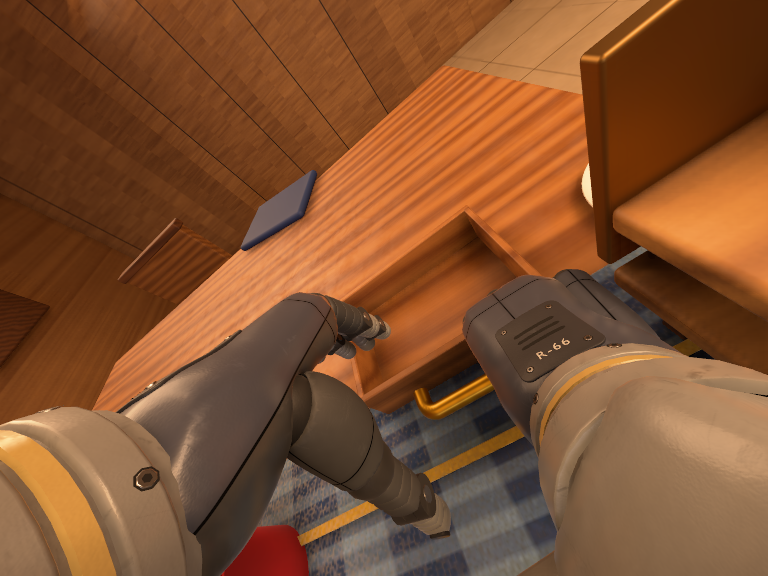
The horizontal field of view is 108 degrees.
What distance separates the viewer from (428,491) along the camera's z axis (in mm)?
129

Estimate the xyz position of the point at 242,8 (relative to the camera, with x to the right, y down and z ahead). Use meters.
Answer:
(-1.102, -2.177, 2.175)

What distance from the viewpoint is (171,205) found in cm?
295.4

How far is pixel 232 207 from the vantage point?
3.130 meters

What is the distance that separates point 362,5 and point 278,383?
3.294 metres

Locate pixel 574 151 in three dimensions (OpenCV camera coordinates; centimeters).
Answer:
(26.1, -18.7, 38.2)

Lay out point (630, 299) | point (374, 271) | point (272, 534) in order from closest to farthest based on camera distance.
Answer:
point (630, 299)
point (272, 534)
point (374, 271)

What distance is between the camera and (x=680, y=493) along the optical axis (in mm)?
46

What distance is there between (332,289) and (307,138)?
2879mm

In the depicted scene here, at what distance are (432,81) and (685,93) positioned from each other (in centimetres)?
85.1

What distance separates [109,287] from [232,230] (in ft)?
4.198

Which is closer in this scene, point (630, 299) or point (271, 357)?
point (271, 357)

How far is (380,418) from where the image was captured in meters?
0.334

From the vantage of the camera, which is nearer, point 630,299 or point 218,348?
point 218,348

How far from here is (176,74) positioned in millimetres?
2319

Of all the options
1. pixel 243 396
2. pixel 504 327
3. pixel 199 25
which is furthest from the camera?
pixel 199 25

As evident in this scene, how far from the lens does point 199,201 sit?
300.0 centimetres

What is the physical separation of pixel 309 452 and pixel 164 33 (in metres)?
3.334

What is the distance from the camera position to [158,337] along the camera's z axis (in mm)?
1027

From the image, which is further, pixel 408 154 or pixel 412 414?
pixel 408 154

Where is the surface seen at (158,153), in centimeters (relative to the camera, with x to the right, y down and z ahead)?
(-212.7, -126.8, 263.4)

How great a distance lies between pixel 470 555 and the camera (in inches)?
8.91

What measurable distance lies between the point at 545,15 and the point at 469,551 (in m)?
3.181
